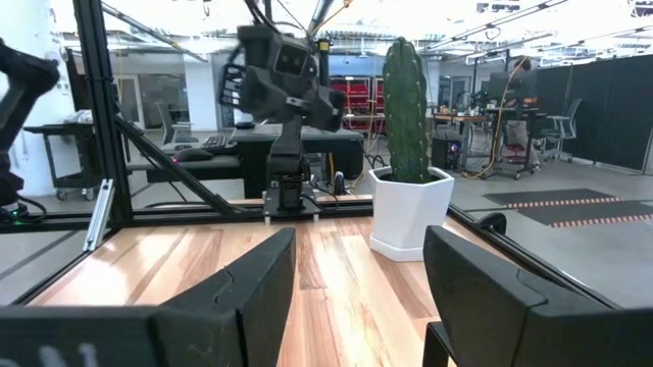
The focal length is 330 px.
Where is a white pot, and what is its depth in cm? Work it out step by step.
Position in the image: (411, 204)
Endpoints: (373, 214), (445, 214)
Size in the image = 445 - 373 = 72 px
True size ≈ 12.9 cm
Distance = focal length × true size / size in the image = 330 × 12.9 / 72 = 59.1 cm
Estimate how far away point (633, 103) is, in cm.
417.4
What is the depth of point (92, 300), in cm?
47.9
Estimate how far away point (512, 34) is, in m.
4.553
